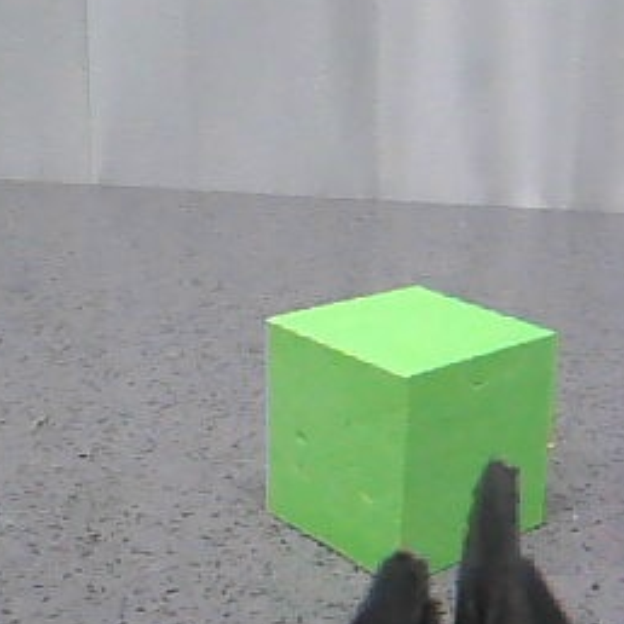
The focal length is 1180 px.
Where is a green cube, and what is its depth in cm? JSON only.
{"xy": [397, 390], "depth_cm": 30.5}
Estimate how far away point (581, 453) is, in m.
0.416
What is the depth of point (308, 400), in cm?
33.3
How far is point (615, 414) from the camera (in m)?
0.452
